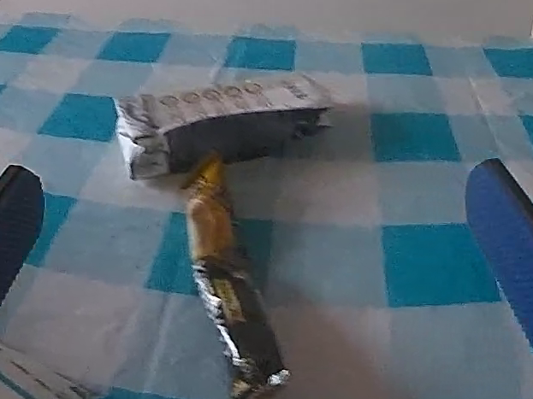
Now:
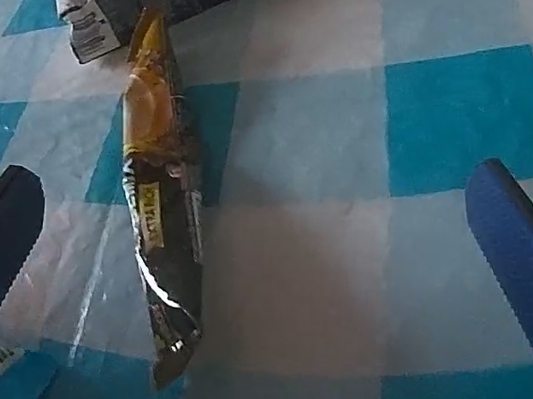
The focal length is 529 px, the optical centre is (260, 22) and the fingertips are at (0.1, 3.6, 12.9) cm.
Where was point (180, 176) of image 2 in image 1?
[243, 278]
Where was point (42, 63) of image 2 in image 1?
[88, 169]
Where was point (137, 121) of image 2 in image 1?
[203, 235]
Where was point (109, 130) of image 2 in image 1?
[163, 237]
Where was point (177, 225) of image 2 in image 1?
[251, 308]
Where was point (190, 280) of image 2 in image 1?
[269, 346]
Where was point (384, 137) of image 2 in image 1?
[383, 271]
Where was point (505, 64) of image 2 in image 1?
[465, 234]
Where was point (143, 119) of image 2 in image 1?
[207, 234]
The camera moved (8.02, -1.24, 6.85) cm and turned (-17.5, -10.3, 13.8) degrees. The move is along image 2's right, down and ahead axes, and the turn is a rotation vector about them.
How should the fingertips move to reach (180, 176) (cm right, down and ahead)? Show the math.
Match in image 1: (243, 278)
Lens distortion: large, but it mostly cancels out here
Corrected for the turn = (243, 278) rotated by (17.5, 10.3, -13.8) degrees = (375, 89)
Disparity in x = 375 - 180 = 195 px
Pixels from centre = 375 - 260 = 115 px
Depth = (focal length · move right - pixels from centre · move ahead) / disparity = (529 · 8.02 - 115 · 6.85) / 195 = (4242.58 - 787.75) / 195 = 3454.83 / 195 = 17.7 cm
Right of the camera ≈ -2.8 cm
Down from the camera ≈ 5.4 cm
Offset = (right, down, depth) - fingertips = (-2.8, 5.4, 17.7) - (0.1, 3.6, 12.9) = (-2.9, 1.8, 4.8) cm
Between the fingers? no
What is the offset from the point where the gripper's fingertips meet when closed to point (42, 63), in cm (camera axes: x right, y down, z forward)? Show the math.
Match in image 1: (88, 169)
Lens distortion: large, but it mostly cancels out here
Corrected for the turn = (88, 169) rotated by (17.5, 10.3, -13.8) degrees = (211, 25)
Disparity in x = 211 - 42 = 169 px
Pixels from centre = 211 - 260 = -49 px
Depth = (focal length · move right - pixels from centre · move ahead) / disparity = (529 · 8.02 - (-49) · 6.85) / 169 = (4242.58 - (-335.65)) / 169 = 4578.23 / 169 = 27.1 cm
Right of the camera ≈ -11.9 cm
Down from the camera ≈ 2.3 cm
Offset = (right, down, depth) - fingertips = (-11.9, 2.3, 27.1) - (0.1, 3.6, 12.9) = (-12.0, -1.3, 14.2) cm
Between the fingers? no
